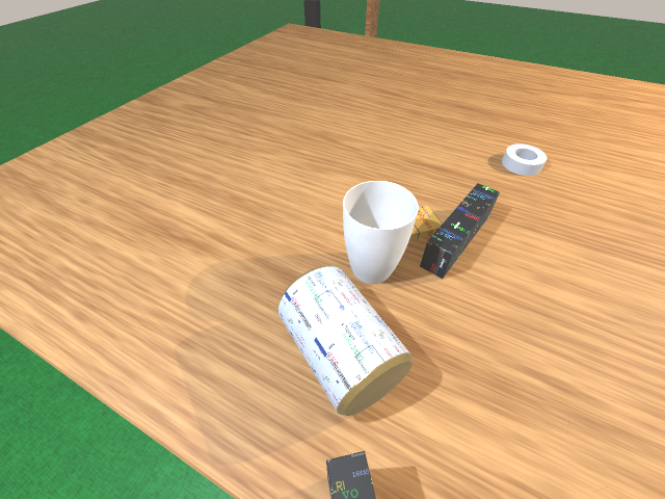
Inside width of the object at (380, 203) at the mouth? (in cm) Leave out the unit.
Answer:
6.9
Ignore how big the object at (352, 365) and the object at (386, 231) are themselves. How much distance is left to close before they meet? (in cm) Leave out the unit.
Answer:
2.3
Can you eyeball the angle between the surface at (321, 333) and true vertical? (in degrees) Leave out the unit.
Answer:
55
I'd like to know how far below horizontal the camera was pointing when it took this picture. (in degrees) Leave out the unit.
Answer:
48
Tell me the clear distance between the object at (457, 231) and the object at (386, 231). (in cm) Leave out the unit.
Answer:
2.4
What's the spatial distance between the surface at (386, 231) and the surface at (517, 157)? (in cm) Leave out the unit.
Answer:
34.1
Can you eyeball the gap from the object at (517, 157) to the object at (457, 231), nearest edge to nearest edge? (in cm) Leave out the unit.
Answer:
12.4
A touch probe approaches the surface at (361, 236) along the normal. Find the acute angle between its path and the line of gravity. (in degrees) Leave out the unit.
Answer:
88
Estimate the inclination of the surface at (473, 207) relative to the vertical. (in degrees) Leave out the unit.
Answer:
90
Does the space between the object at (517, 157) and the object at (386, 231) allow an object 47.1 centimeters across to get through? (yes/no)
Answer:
No
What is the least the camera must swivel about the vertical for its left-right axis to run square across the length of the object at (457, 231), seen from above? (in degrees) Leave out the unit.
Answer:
39
